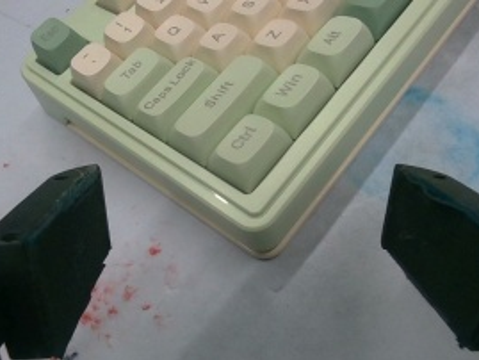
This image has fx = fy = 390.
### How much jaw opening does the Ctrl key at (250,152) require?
2.2 cm.

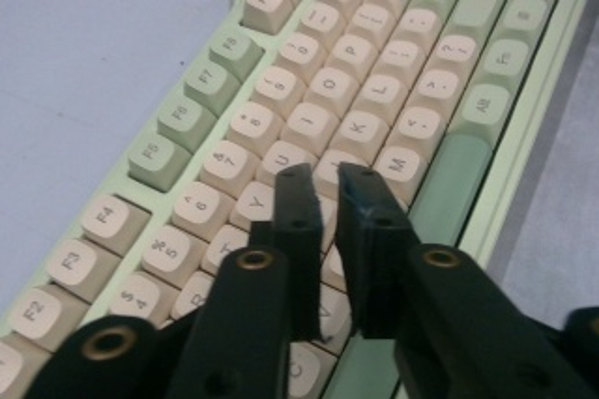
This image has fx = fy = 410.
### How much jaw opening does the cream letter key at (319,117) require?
1.8 cm.

